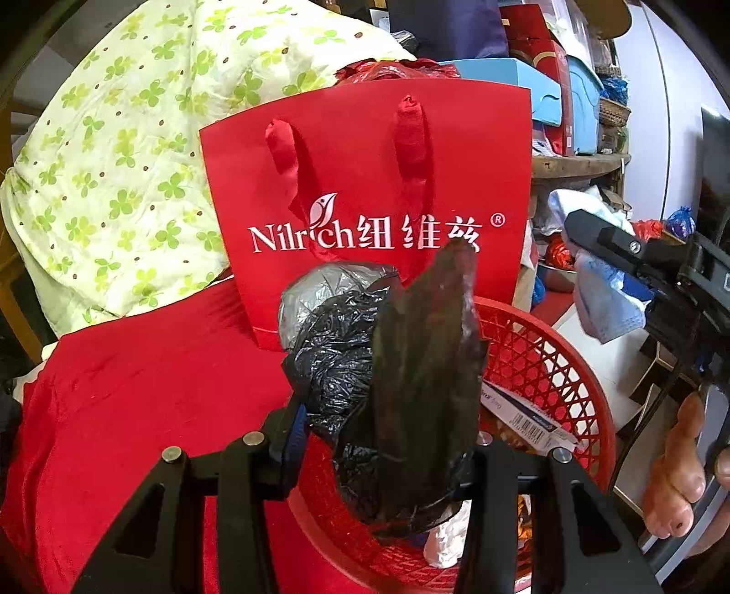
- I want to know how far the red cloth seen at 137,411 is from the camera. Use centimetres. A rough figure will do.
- 34 cm.
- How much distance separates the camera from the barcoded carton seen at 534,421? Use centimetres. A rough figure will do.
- Close to 17 cm.
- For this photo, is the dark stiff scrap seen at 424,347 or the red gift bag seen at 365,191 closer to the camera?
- The dark stiff scrap is nearer the lens.
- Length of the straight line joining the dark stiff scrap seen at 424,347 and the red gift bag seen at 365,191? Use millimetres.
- Estimated: 221 mm.
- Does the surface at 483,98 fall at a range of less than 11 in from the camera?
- Yes.
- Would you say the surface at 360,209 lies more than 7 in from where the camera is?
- Yes.
